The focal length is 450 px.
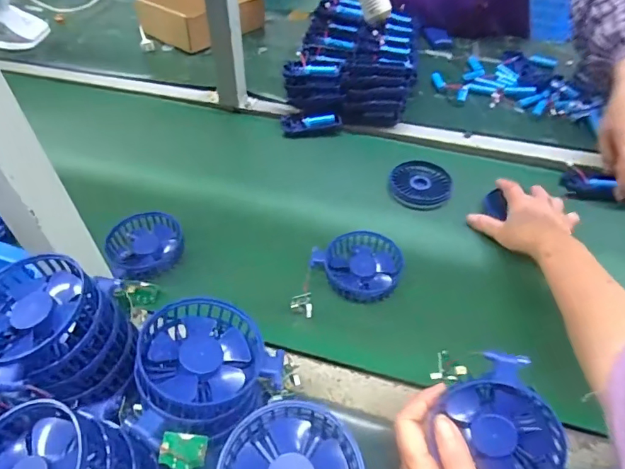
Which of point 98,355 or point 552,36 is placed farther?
point 552,36

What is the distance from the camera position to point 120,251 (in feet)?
1.731

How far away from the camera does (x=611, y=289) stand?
1.362 feet

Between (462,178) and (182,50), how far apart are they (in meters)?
0.598

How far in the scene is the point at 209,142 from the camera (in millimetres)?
710

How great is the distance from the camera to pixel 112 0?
109.1cm

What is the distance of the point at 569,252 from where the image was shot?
1.487 ft

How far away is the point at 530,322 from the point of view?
500 millimetres

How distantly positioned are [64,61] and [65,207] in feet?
2.019

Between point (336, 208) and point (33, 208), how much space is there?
1.314 feet

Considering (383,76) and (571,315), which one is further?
(383,76)

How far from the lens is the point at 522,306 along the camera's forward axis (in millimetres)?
512

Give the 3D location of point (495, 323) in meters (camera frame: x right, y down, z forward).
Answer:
(0.210, 0.102, 0.521)

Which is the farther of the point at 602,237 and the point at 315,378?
the point at 602,237

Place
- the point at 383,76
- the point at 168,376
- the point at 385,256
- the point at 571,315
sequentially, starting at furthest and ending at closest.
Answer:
the point at 383,76
the point at 385,256
the point at 571,315
the point at 168,376

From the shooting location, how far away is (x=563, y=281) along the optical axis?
1.462 ft

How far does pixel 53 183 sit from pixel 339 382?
0.306 m

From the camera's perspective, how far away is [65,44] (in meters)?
0.899

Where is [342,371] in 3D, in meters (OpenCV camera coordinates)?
(0.029, 0.135, 0.444)

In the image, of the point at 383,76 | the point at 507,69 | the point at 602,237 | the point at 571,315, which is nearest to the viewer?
the point at 571,315

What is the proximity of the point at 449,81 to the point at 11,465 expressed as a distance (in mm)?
790

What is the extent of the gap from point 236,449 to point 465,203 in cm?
45.1

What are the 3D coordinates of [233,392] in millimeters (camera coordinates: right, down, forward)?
(-56, 111, 318)
